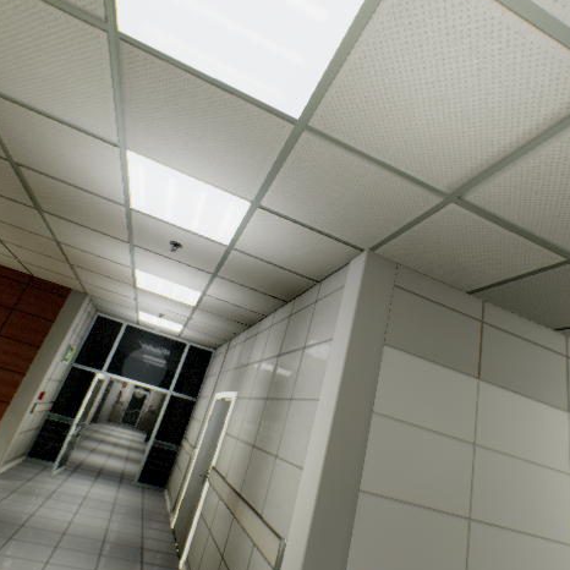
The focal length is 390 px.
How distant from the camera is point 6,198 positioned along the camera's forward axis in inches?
171

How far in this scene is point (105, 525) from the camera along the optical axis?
618 cm

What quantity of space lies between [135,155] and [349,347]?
2082 millimetres

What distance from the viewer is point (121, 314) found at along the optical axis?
9313mm

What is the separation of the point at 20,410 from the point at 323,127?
770 cm

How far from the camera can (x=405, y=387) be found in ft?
9.81

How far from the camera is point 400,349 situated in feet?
10.0

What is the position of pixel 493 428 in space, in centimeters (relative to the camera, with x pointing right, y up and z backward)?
(168, -114, -315)

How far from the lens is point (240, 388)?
19.6 feet

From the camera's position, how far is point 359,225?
9.32 ft

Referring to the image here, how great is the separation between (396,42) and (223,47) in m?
0.79

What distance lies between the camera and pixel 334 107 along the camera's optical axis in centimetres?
187

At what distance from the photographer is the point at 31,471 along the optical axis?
8.04m

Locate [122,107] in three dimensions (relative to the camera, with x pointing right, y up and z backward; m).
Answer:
(-0.98, 1.09, -2.36)

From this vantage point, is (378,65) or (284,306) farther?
(284,306)

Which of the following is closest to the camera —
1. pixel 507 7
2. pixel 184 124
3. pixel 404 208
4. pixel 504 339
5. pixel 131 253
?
pixel 507 7

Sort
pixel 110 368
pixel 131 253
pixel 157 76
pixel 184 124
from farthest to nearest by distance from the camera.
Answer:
1. pixel 110 368
2. pixel 131 253
3. pixel 184 124
4. pixel 157 76

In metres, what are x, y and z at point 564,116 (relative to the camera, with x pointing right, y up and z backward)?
(1.20, 0.72, -1.56)

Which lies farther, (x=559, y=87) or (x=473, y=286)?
(x=473, y=286)

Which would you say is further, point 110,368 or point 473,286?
point 110,368

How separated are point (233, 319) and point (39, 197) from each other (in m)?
3.47

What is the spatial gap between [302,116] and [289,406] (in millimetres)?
2609

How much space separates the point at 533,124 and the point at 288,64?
1138 mm
